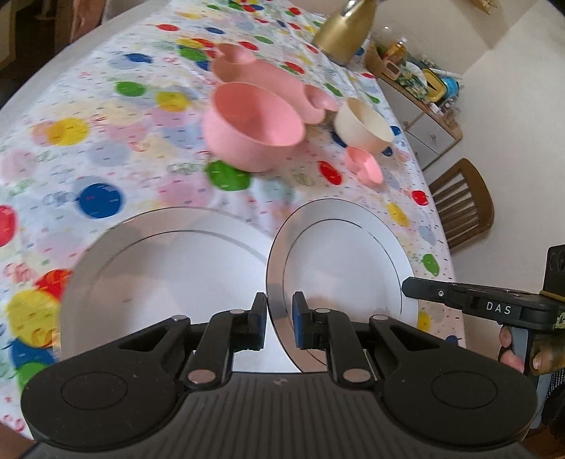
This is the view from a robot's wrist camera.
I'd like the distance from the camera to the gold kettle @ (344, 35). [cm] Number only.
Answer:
61.4
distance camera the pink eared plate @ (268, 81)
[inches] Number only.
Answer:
16.5
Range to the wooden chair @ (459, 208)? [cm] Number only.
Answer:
101.5
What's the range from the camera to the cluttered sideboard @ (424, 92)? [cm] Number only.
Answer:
91.4
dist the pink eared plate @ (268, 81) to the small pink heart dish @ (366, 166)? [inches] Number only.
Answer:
9.1
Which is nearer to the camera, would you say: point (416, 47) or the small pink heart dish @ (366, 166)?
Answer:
small pink heart dish @ (366, 166)
